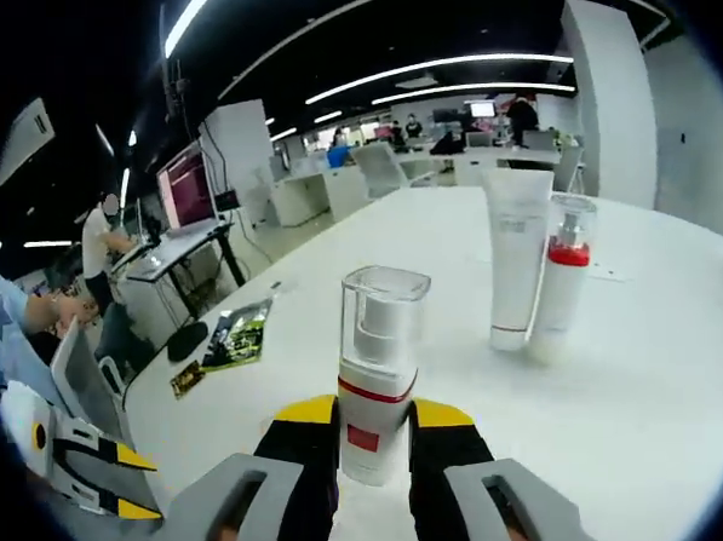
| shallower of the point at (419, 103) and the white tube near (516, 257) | The white tube near (516, 257). |
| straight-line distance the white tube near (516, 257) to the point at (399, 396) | 0.159m. |
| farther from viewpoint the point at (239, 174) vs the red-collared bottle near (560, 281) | The point at (239, 174). |
